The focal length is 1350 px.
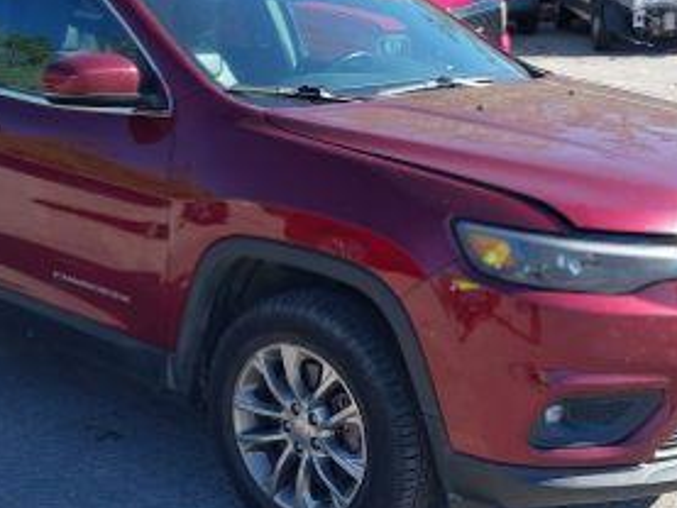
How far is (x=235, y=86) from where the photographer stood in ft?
13.9

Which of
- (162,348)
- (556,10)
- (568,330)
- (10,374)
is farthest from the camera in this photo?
(556,10)

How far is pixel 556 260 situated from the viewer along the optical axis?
3401mm

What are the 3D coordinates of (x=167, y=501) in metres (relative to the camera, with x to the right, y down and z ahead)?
(-0.55, 0.79, 4.32)

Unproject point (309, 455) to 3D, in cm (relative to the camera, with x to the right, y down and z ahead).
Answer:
(-9, 59, 392)

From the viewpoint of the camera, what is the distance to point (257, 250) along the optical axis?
3855 millimetres

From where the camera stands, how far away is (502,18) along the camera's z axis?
39.6ft

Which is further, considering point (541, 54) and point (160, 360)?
point (541, 54)

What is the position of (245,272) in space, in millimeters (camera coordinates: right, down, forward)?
(-277, 55, 4034)

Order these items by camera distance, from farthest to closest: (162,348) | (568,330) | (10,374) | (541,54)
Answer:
(541,54) > (10,374) > (162,348) > (568,330)

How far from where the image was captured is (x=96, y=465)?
4603 millimetres

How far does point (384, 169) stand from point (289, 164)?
1.04 feet

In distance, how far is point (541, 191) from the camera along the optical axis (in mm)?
3482

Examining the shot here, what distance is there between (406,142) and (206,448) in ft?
5.11

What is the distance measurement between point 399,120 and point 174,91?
0.71 meters

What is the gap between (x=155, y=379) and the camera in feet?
14.1

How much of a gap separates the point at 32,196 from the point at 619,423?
2.13 metres

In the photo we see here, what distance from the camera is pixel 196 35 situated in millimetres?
4368

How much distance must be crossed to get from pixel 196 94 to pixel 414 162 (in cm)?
83

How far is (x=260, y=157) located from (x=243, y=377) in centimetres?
66

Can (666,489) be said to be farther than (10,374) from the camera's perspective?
No

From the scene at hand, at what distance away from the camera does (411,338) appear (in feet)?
11.6
